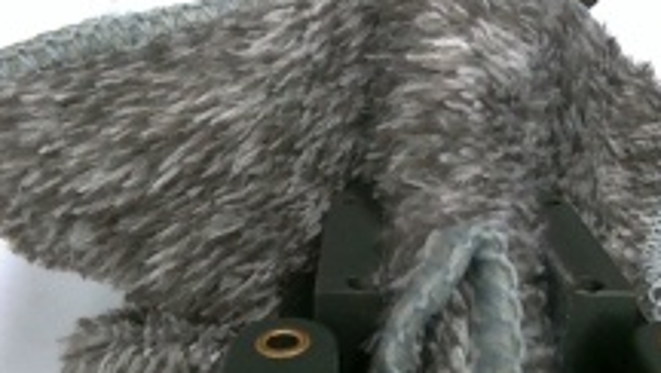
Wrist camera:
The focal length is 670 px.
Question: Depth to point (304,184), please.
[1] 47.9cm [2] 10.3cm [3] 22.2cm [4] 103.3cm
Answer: [2]

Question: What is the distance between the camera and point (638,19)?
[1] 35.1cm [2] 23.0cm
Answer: [2]

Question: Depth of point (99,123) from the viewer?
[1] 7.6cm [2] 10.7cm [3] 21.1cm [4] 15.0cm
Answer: [2]

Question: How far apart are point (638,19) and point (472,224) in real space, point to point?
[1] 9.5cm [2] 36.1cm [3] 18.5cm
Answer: [3]

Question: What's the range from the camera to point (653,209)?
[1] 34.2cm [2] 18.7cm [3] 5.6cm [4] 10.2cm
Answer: [4]

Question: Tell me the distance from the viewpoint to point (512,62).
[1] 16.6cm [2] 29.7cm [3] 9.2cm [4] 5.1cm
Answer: [3]

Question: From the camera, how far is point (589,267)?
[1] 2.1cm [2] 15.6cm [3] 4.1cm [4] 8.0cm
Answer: [4]

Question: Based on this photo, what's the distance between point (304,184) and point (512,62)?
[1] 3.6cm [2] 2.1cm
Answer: [1]

